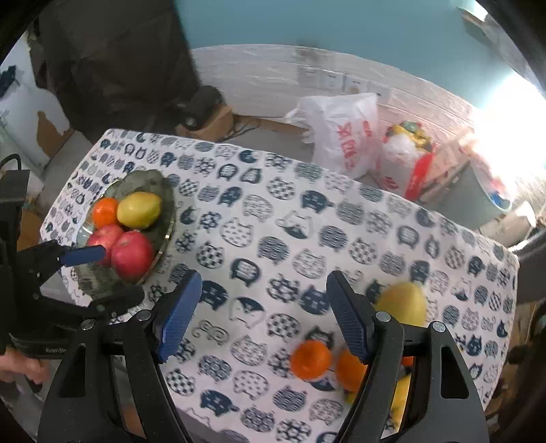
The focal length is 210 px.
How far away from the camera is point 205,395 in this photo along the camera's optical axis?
18.5 cm

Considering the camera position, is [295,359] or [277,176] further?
[277,176]

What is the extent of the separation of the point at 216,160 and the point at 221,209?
0.110m

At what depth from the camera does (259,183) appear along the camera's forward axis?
0.307 m

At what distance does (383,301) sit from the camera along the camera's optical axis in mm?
204

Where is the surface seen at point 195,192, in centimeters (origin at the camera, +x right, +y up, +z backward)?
(-11.7, 4.8, -34.3)

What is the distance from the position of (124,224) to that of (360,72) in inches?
30.60

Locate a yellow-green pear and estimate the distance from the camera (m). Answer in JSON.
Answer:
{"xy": [138, 210], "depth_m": 0.293}

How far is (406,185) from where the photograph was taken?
541 mm

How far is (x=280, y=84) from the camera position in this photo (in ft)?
2.309

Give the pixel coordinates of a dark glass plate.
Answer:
(150, 181)

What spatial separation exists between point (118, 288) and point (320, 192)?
359mm

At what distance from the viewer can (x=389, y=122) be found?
613mm

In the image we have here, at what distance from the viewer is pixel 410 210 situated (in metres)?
0.261

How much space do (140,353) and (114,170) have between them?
52.6 cm

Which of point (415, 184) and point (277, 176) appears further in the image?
point (415, 184)

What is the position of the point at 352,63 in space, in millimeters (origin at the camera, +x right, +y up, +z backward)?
(289, 515, -502)

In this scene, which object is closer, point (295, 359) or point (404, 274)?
point (295, 359)

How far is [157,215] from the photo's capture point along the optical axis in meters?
0.311
